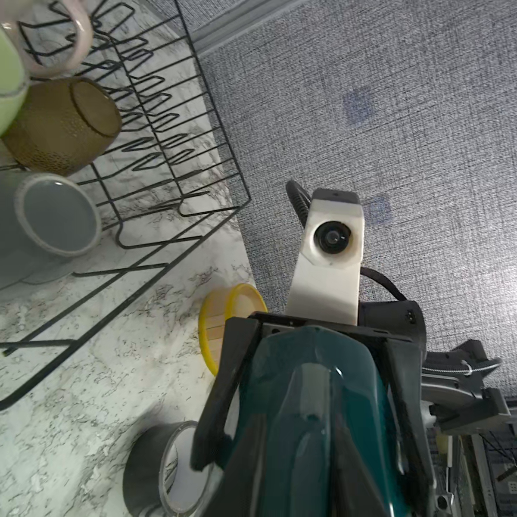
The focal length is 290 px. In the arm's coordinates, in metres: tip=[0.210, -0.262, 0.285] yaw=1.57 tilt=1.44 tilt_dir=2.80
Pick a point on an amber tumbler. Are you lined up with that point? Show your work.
Amber tumbler: at (63, 130)
Going straight down, the gripper lands: left of the image
Offset right in the image ≈ -0.066 m, after correcting for the viewing angle (in raw pixels, the point is right of the landing spot)
Offset up in the image ≈ 0.224 m
Image right, in the arm's axes = (cos(yaw), sin(yaw)) = (cos(1.57), sin(1.57)) = (0.001, 1.000)
Image up, in the arm's axes = (-sin(yaw), cos(yaw)) = (-1.000, 0.001)
Move = offset right * image right + offset up * image up = -0.066 * (0.001, 1.000) + 0.224 * (-1.000, 0.001) = (-0.224, -0.066) m
New position = tip + move = (0.210, -0.262) + (-0.224, -0.066) = (-0.014, -0.328) m
Distance to move = sqrt((-0.224)^2 + (-0.066)^2) = 0.234 m
Lined up (within 0.02 m)? 0.234 >= 0.02, so no
